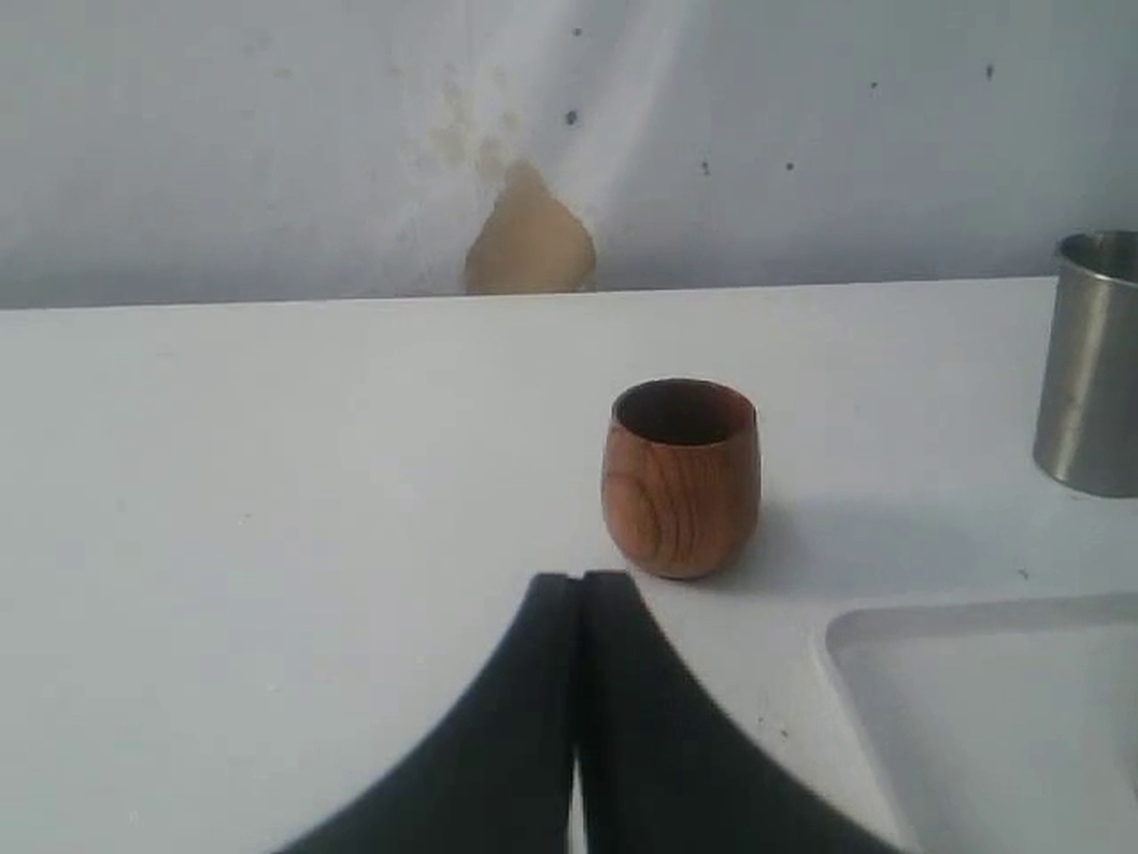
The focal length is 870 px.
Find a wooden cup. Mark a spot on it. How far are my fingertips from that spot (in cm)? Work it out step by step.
Where the fingertips would meet: pixel (578, 621), depth ≈ 12.0 cm
Wooden cup: pixel (681, 477), depth ≈ 37.0 cm
Ahead = object depth - fingertip depth = 37.0 - 12.0 = 25.0 cm
Right of the fingertips ≈ 4.7 cm
Down from the fingertips ≈ 0.6 cm
Distance = √(ahead² + right² + down²) = √(25.0² + 4.7² + 0.6²) = 25.4 cm
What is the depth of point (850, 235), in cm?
78.1
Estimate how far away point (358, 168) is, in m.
0.74
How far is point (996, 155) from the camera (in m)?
0.75
